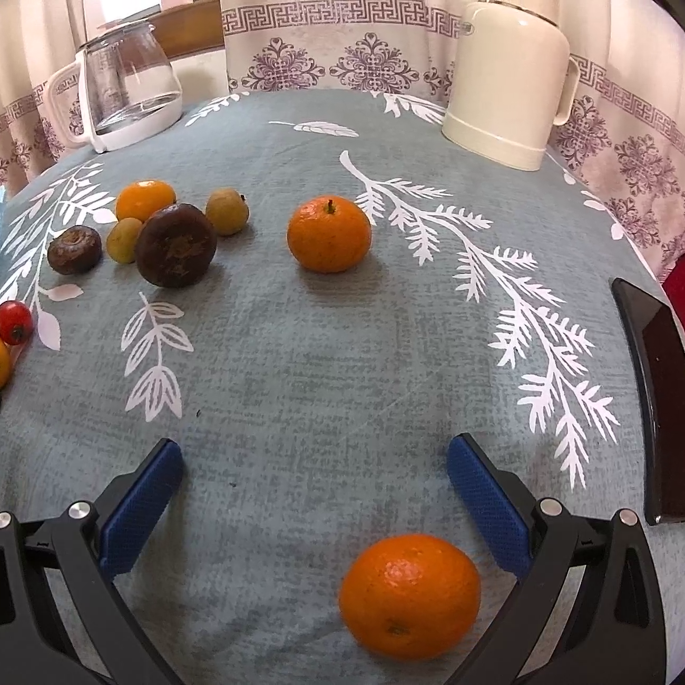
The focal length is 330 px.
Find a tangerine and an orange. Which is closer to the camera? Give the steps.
Tangerine: at (143, 198), depth ≈ 16.8 cm
Orange: at (330, 234), depth ≈ 13.7 cm
Compare the depths: 13.7 < 16.8
Answer: orange
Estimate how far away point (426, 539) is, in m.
0.075
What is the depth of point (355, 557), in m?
0.088
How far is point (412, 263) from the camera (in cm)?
15.8
